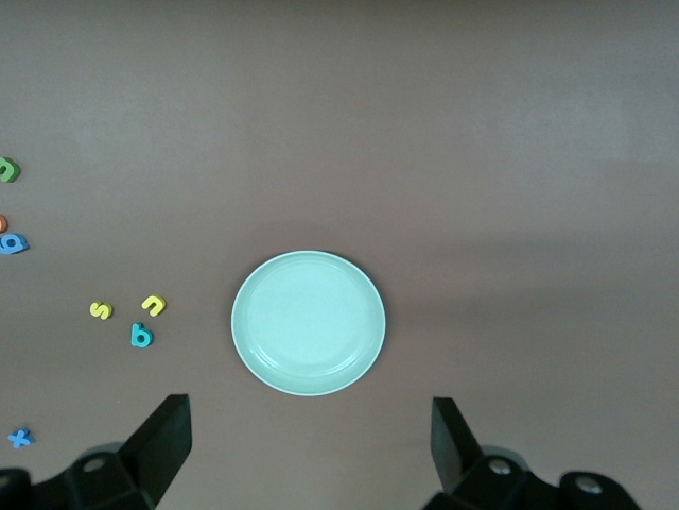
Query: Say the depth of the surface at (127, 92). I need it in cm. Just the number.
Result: 49.1
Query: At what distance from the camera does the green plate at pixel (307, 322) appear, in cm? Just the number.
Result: 55.1
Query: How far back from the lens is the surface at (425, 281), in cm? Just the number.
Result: 54.5
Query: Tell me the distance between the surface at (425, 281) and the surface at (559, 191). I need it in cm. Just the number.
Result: 20.6
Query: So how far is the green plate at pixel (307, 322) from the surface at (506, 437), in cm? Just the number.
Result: 33.8
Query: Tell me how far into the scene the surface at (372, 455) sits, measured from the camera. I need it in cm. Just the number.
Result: 59.7
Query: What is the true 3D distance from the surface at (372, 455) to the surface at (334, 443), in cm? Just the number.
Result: 5.9
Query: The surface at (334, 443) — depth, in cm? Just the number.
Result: 59.2
